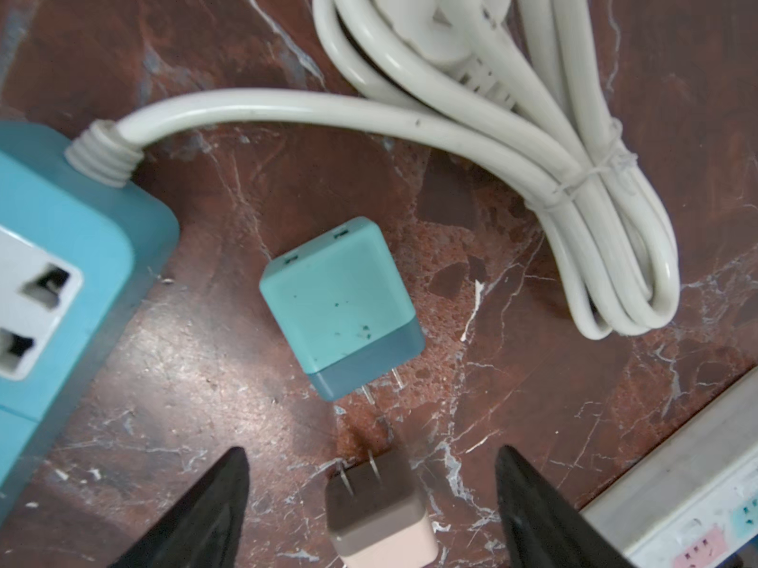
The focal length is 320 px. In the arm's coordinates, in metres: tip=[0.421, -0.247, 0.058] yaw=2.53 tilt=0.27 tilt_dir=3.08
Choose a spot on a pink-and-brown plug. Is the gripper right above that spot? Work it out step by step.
Pink-and-brown plug: at (378, 516)
Where the gripper would land: (342, 374)
Error right in the image: about 0.009 m
Error up in the image: about -0.048 m
Image right, in the arm's axes = (cos(yaw), sin(yaw)) = (cos(2.53), sin(2.53)) = (-0.819, 0.574)
Image up, in the arm's axes = (-sin(yaw), cos(yaw)) = (-0.574, -0.819)
Move = error right * image right + error up * image up = 0.009 * (-0.819, 0.574) + (-0.048) * (-0.574, -0.819) = (0.020, 0.044) m
Goal = tip + move = (0.421, -0.247) + (0.020, 0.044) = (0.441, -0.203) m
Distance to move = sqrt(0.020^2 + 0.044^2) = 0.048 m
Lined up (within 0.02 m)? 0.048 >= 0.02, so no
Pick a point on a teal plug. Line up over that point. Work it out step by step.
Teal plug: at (341, 305)
Where the gripper would land: (342, 374)
Error right in the image: about -0.003 m
Error up in the image: about 0.042 m
Image right, in the arm's axes = (cos(yaw), sin(yaw)) = (cos(2.53), sin(2.53)) = (-0.819, 0.574)
Image up, in the arm's axes = (-sin(yaw), cos(yaw)) = (-0.574, -0.819)
Move = error right * image right + error up * image up = -0.003 * (-0.819, 0.574) + 0.042 * (-0.574, -0.819) = (-0.022, -0.036) m
Goal = tip + move = (0.421, -0.247) + (-0.022, -0.036) = (0.399, -0.283) m
Distance to move = sqrt((-0.022)^2 + (-0.036)^2) = 0.042 m
Lined up before moving (within 0.02 m)? 0.042 >= 0.02, so no
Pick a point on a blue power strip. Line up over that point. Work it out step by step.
Blue power strip: at (17, 294)
Where the gripper would land: (342, 374)
Error right in the image: about -0.081 m
Error up in the image: about 0.052 m
Image right, in the arm's axes = (cos(yaw), sin(yaw)) = (cos(2.53), sin(2.53)) = (-0.819, 0.574)
Image up, in the arm's axes = (-sin(yaw), cos(yaw)) = (-0.574, -0.819)
Move = error right * image right + error up * image up = -0.081 * (-0.819, 0.574) + 0.052 * (-0.574, -0.819) = (0.036, -0.089) m
Goal = tip + move = (0.421, -0.247) + (0.036, -0.089) = (0.457, -0.336) m
Distance to move = sqrt(0.036^2 + (-0.089)^2) = 0.096 m
Lined up before moving (within 0.02 m)? 0.096 >= 0.02, so no
